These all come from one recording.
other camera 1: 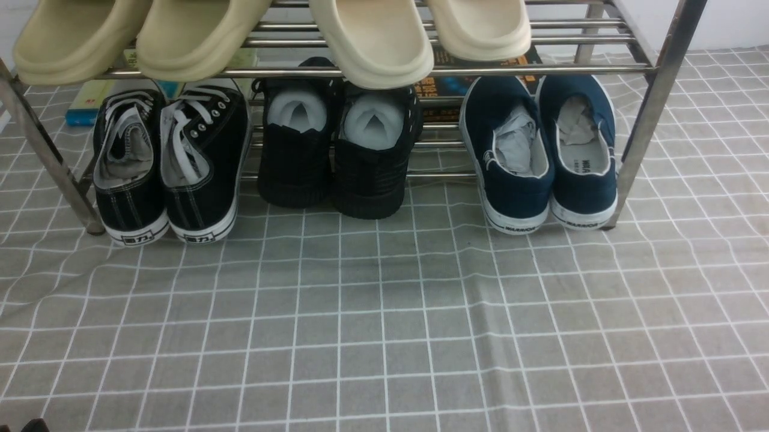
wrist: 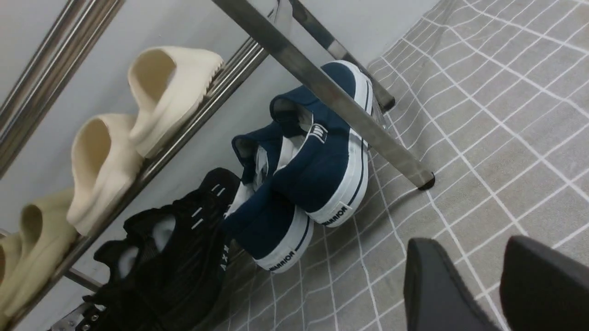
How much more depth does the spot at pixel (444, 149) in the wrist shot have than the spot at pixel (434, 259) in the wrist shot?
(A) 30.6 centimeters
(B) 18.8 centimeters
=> (A)
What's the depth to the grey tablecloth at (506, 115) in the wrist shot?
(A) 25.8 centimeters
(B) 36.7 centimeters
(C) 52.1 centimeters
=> (B)
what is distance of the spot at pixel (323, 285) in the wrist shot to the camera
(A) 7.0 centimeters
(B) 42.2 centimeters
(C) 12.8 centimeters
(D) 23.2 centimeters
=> (B)
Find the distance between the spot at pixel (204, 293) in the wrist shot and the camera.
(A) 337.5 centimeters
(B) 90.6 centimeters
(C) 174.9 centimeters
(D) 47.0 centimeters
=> (D)
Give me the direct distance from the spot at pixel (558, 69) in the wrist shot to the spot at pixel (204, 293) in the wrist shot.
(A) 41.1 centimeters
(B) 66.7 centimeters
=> (A)
